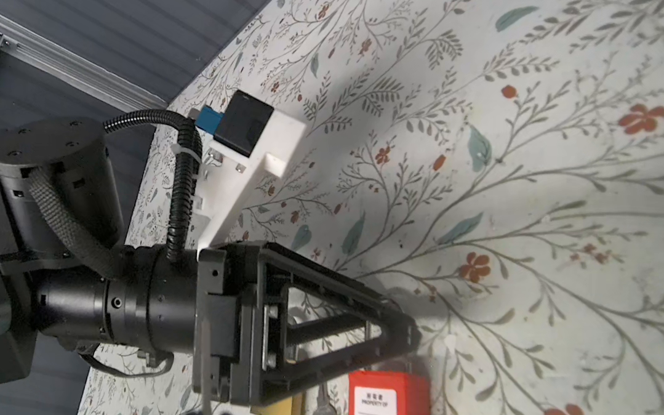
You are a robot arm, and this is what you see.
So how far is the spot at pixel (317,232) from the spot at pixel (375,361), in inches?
I'd say 6.1 in.
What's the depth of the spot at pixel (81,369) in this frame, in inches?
Roughly 27.7 in.
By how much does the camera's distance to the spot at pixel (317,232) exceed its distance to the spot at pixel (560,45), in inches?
3.5 in more distance.
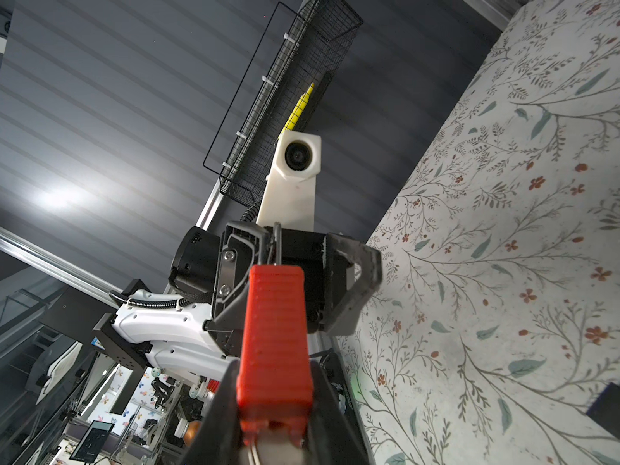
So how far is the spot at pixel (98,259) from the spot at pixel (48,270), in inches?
I'd say 5.0 in.
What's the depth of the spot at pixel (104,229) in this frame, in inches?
Roughly 24.4 in.
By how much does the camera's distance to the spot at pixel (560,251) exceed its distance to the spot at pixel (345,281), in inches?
4.5 in more distance.
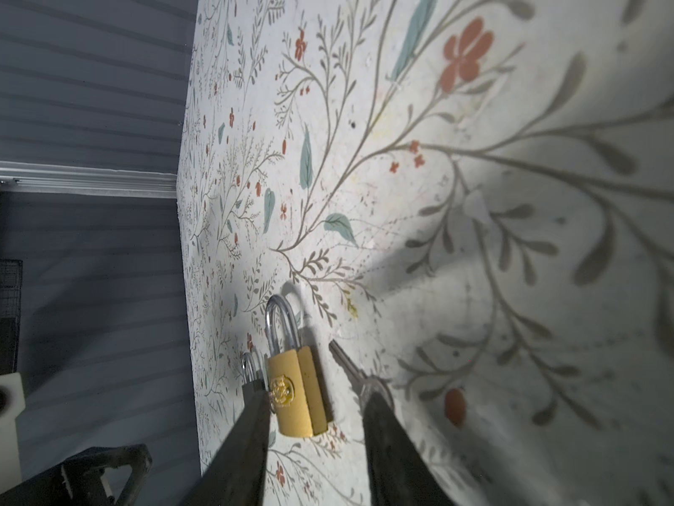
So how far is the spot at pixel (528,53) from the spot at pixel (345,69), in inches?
I'd say 2.9 in.
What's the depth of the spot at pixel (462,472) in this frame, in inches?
Roughly 3.5 in.
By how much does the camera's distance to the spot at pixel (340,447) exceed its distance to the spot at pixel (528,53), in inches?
2.9 in more distance.
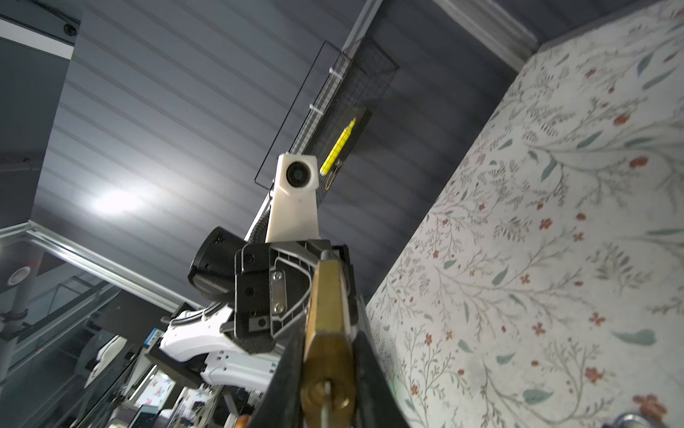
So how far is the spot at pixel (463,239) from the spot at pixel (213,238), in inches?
I'd say 17.1 in.
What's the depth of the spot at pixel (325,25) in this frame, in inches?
Roughly 22.3 in.
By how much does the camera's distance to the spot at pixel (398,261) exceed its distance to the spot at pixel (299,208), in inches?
16.8 in more distance.
